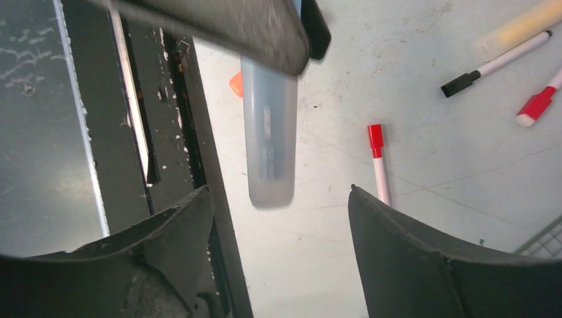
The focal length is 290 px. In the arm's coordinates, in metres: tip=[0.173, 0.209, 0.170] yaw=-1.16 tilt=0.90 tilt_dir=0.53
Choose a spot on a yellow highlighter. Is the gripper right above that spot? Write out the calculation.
Yellow highlighter: at (543, 16)
Where the gripper would land: (280, 191)
Offset right in the image ≈ 0.220 m
Offset up in the image ≈ 0.149 m
Image right, in the arm's axes = (cos(yaw), sin(yaw)) = (cos(-1.16), sin(-1.16)) = (0.399, -0.917)
Image up, in the arm's axes = (-sin(yaw), cos(yaw)) = (0.917, 0.399)
Move = offset right × image right + offset up × image up = 0.220 × (0.399, -0.917) + 0.149 × (0.917, 0.399) = (0.224, -0.142) m
New position = tip + move = (0.173, 0.209) + (0.224, -0.142) = (0.397, 0.067) m
Length of the move = √(0.224² + (-0.142)²) = 0.265 m
Lined up (within 0.02 m)? 0.265 ≥ 0.02, so no
